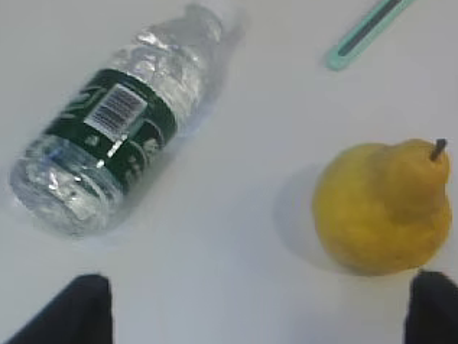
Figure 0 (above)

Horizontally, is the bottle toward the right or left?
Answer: Left
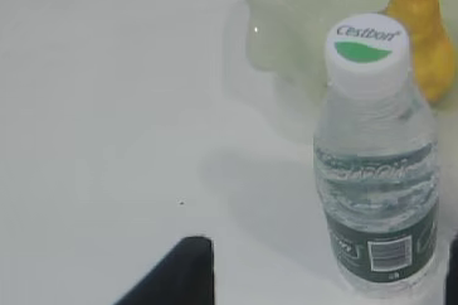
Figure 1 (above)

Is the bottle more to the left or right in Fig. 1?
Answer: Right
